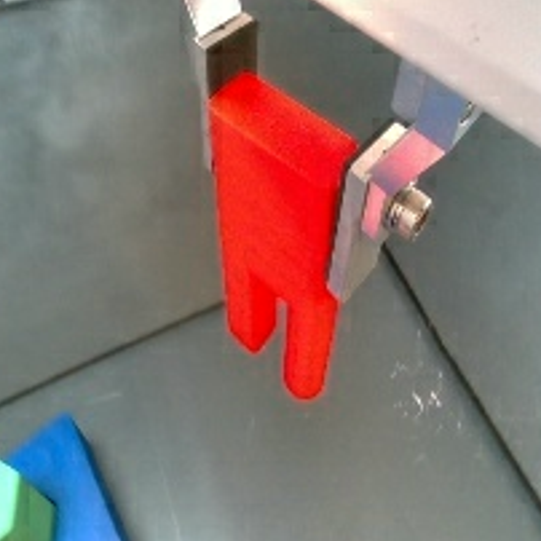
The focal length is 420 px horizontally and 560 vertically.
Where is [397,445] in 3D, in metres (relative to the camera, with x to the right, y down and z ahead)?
(0.101, 0.105, 0.332)

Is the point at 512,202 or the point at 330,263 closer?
the point at 330,263

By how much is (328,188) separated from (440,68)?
0.05 metres

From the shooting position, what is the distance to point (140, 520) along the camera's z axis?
0.30m

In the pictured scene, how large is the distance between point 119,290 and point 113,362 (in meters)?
0.05

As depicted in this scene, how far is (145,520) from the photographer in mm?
297

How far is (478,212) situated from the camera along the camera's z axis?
0.37m

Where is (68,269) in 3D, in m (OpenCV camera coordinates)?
(-0.162, -0.001, 0.331)

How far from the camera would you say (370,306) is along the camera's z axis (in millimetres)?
393

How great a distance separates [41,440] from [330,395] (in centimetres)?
21.8

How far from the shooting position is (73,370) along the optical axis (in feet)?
1.13

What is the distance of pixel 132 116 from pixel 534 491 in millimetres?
375

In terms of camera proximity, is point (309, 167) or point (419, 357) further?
point (419, 357)

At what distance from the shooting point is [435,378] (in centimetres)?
36.1

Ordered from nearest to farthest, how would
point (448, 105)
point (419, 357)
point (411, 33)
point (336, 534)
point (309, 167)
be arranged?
1. point (411, 33)
2. point (448, 105)
3. point (309, 167)
4. point (336, 534)
5. point (419, 357)

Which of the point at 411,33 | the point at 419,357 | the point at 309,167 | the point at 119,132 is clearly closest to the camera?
the point at 411,33

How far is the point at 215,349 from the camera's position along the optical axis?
14.35 inches

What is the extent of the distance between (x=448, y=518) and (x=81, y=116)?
36.0 centimetres

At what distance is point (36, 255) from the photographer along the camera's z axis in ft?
1.06

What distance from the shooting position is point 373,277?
0.41 metres

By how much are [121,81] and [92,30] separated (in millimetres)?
34

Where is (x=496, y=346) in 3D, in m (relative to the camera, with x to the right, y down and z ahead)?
(0.182, 0.046, 0.340)

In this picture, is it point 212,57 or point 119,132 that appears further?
point 119,132
